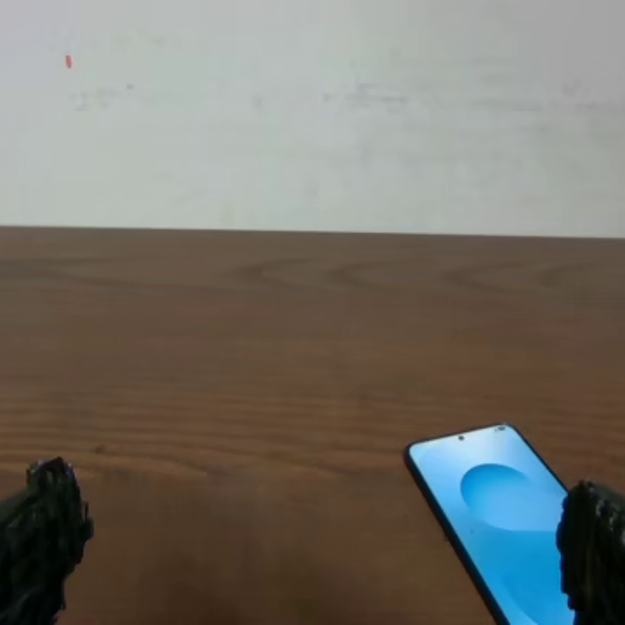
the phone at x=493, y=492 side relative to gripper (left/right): Right
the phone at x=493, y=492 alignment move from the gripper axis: 94 millimeters to the right, 151 millimeters down
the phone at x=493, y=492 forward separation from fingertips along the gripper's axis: 162 millimeters
